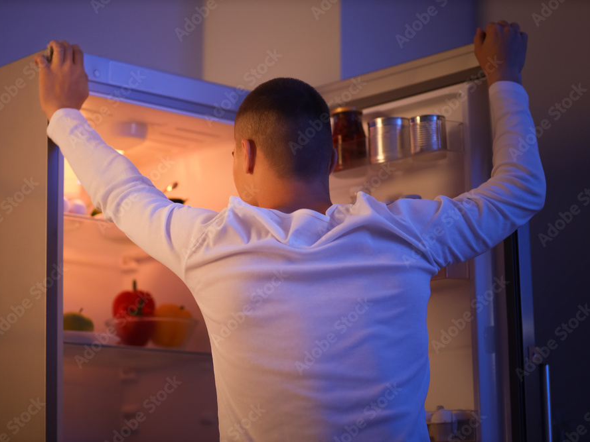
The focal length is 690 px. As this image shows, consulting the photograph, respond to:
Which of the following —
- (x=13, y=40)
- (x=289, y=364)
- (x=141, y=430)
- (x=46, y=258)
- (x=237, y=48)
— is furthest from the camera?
(x=237, y=48)

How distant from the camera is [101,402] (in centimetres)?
164

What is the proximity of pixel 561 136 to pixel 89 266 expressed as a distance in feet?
4.43

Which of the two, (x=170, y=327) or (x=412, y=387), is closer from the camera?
(x=412, y=387)

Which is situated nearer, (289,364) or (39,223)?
(289,364)

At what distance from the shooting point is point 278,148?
1.08 metres

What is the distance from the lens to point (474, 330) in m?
1.39

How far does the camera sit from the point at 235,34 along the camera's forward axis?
2.45m

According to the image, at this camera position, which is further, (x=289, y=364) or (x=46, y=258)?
(x=46, y=258)

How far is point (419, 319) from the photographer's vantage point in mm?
992

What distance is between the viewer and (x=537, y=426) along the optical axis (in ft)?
4.45

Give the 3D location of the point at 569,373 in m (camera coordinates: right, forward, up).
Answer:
(0.73, 1.85, -0.41)

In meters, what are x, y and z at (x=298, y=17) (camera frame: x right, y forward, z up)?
(0.01, 2.26, 0.67)

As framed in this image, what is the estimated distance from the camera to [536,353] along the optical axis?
4.48ft

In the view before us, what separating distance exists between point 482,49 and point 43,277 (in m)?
0.95

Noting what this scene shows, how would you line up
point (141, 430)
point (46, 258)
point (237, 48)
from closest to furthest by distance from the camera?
1. point (46, 258)
2. point (141, 430)
3. point (237, 48)

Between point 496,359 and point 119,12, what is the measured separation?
1.66 meters

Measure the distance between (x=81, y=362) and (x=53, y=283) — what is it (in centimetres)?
38

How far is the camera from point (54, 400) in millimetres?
1255

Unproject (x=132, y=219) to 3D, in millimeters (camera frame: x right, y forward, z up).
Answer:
(-247, 1043, 3)

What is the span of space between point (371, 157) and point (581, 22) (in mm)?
875

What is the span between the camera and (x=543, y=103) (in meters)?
2.00

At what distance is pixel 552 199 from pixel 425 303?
1.07 meters
